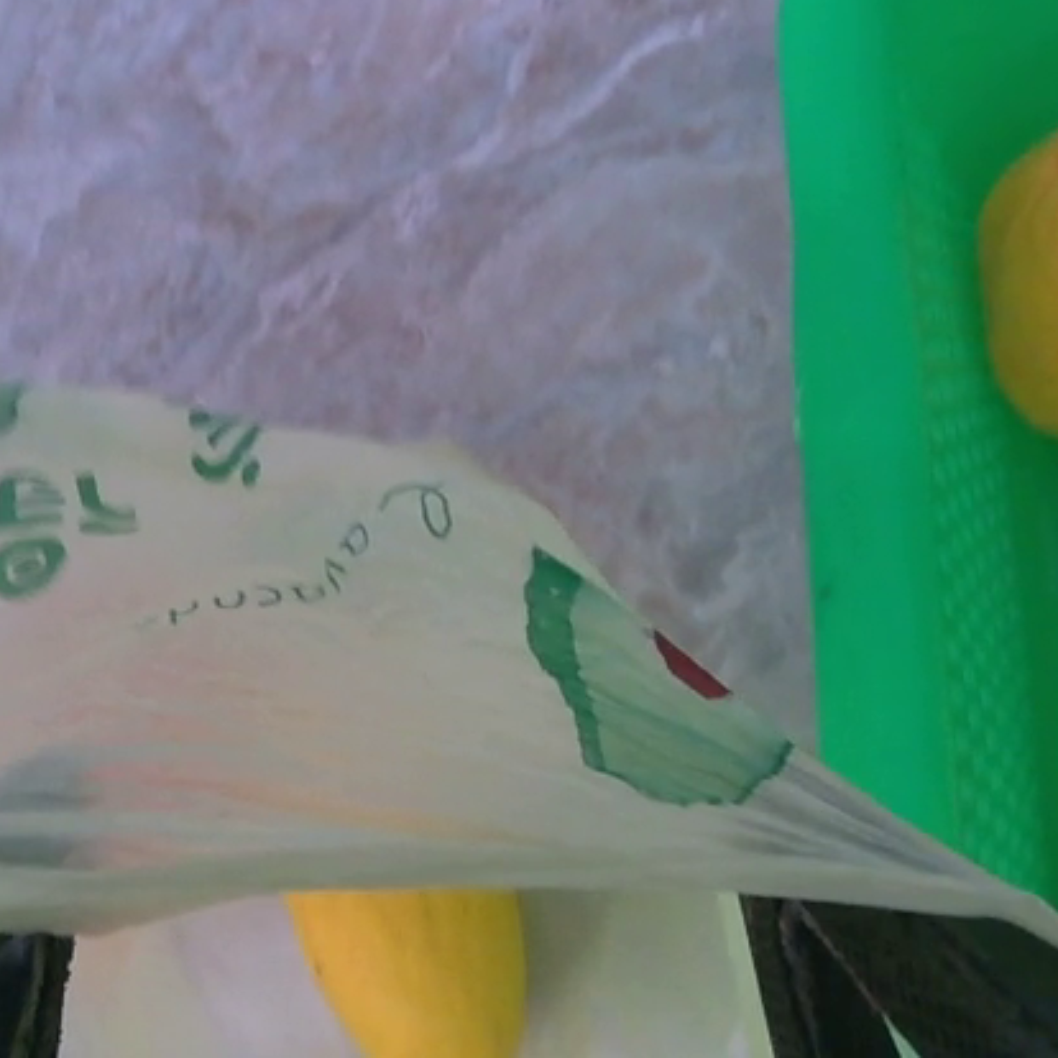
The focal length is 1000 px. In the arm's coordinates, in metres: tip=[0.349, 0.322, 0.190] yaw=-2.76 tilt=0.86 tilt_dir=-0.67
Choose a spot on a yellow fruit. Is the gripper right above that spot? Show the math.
Yellow fruit: pixel (407, 969)
Where the gripper would land: (776, 753)
Offset right in the picture: about -0.075 m
Offset up in the picture: about -0.047 m
Picture right, in the arm's axes = (cos(yaw), sin(yaw)) = (cos(-2.76), sin(-2.76)) = (-0.928, -0.372)
Picture up, in the arm's axes = (-sin(yaw), cos(yaw)) = (0.372, -0.928)
Move = offset right * picture right + offset up * picture up = -0.075 * (-0.928, -0.372) + (-0.047) * (0.372, -0.928) = (0.052, 0.072) m
New position = tip + move = (0.349, 0.322) + (0.052, 0.072) = (0.401, 0.394) m
Length of the move = sqrt(0.052^2 + 0.072^2) = 0.089 m
Lined up (within 0.02 m)? 0.089 >= 0.02, so no
